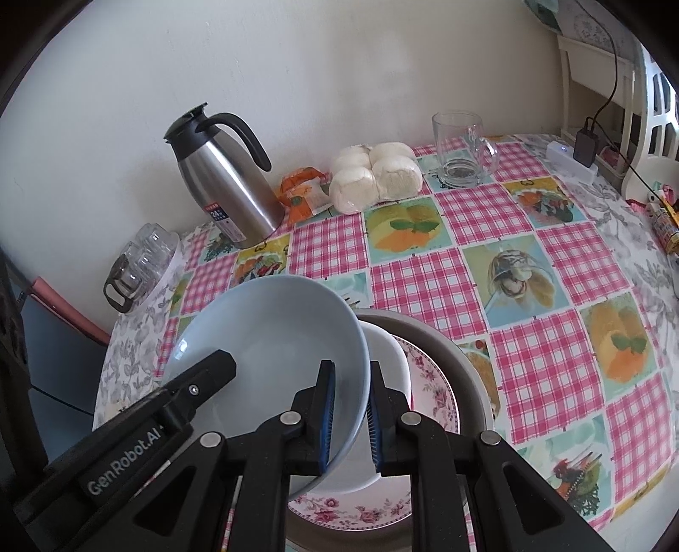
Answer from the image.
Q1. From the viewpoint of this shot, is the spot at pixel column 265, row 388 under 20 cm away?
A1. Yes.

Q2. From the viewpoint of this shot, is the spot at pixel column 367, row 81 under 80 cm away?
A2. Yes.

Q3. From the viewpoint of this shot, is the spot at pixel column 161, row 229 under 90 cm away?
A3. Yes.

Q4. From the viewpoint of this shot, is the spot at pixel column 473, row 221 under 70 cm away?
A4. Yes.

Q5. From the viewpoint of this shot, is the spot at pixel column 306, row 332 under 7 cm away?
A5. No.

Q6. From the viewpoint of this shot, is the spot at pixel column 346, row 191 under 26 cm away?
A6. No.

